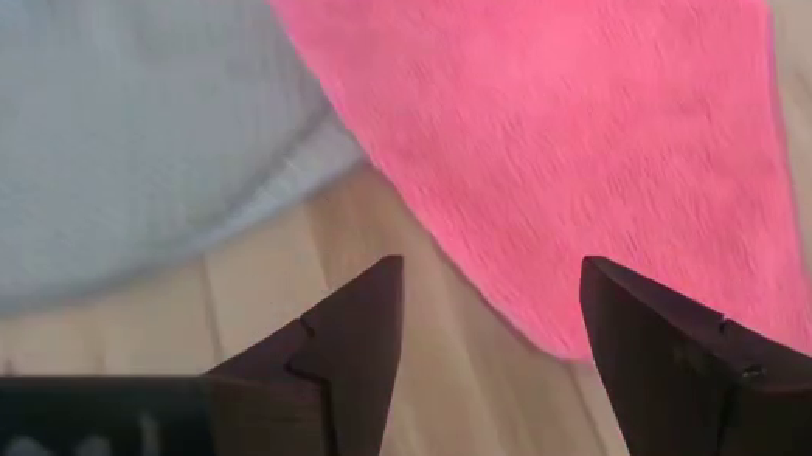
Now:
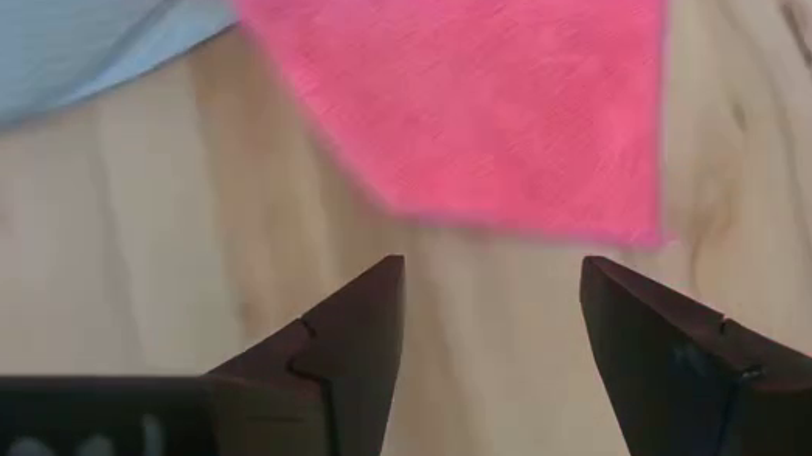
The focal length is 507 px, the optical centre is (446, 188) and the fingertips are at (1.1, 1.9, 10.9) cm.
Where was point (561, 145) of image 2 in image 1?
[714, 270]
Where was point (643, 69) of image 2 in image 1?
[777, 190]
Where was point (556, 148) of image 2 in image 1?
[711, 273]
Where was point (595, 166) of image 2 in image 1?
[754, 291]
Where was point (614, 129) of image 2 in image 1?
[762, 252]
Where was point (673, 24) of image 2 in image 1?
[792, 146]
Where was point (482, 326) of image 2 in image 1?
out of view
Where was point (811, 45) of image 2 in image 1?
out of view
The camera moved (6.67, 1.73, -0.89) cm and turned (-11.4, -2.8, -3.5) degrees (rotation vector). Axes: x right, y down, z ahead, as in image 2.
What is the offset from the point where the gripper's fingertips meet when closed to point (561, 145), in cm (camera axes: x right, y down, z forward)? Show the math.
In image 1: (714, 270)
Lens distortion: small
Corrected for the turn = (714, 270) rotated by (11.4, 2.8, 3.5) degrees = (740, 186)
Shift in x = 740 - 561 = 179 px
Pixels from centre = 740 - 446 = 294 px
Depth = (focal length * move right - pixels from centre * move ahead) / shift = (507 * 6.67 - 294 * (-0.89)) / 179 = (3381.69 - (-261.66)) / 179 = 3643.35 / 179 = 20.4 cm
Right of the camera = (x - centre x) * depth / focal length = (561 - 446) * 20.4 / 507 = 4.6 cm
Down from the camera = (y - centre y) * depth / focal length = (145 - 188) * 20.4 / 507 = -1.7 cm
Offset = (right, down, depth) - fingertips = (4.6, -1.7, 20.4) - (1.1, 1.9, 10.9) = (3.5, -3.6, 9.5) cm
Is that point where the fingertips would close? no
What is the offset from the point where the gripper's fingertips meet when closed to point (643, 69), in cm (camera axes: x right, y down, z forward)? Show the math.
In image 1: (777, 190)
Lens distortion: small
Corrected for the turn = (777, 190) rotated by (11.4, 2.8, 3.5) degrees = (821, 108)
Shift in x = 821 - 643 = 178 px
Pixels from centre = 821 - 446 = 375 px
Depth = (focal length * move right - pixels from centre * move ahead) / shift = (507 * 6.67 - 375 * (-0.89)) / 178 = (3381.69 - (-333.75)) / 178 = 3715.44 / 178 = 20.9 cm
Right of the camera = (x - centre x) * depth / focal length = (643 - 446) * 20.9 / 507 = 8.1 cm
Down from the camera = (y - centre y) * depth / focal length = (69 - 188) * 20.9 / 507 = -4.9 cm
Offset = (right, down, depth) - fingertips = (8.1, -4.9, 20.9) - (1.1, 1.9, 10.9) = (7.0, -6.8, 10.0) cm
Is that point where the fingertips would close? no
